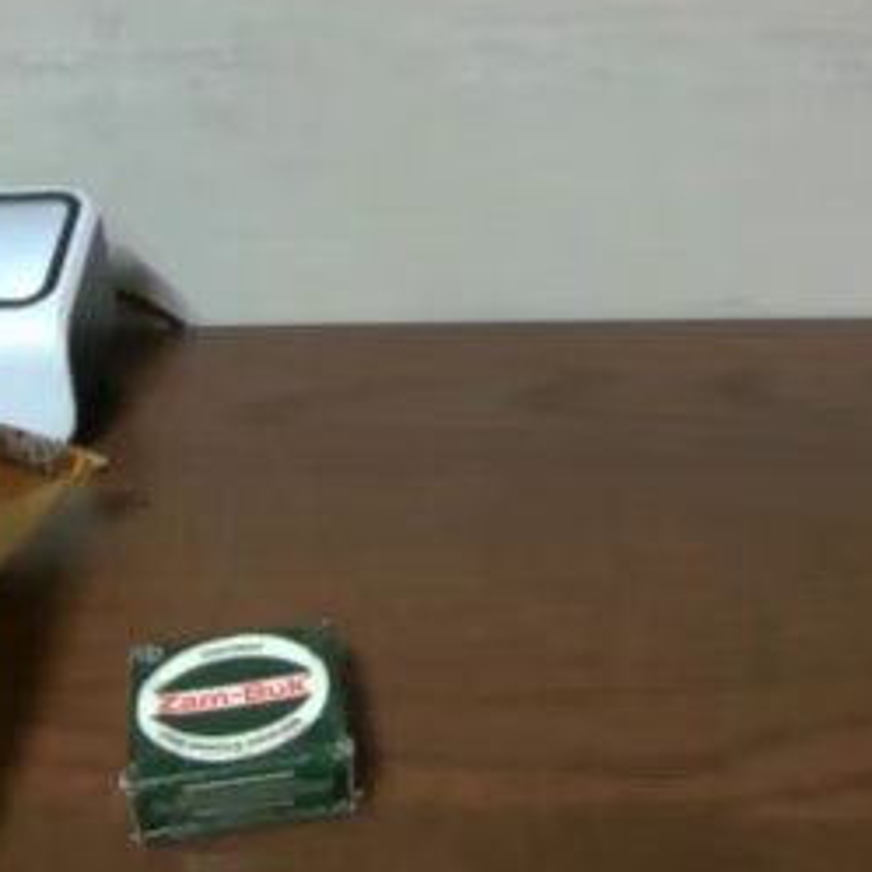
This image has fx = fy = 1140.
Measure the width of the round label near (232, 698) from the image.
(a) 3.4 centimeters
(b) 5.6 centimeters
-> b
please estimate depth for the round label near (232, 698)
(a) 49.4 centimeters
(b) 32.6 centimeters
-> b
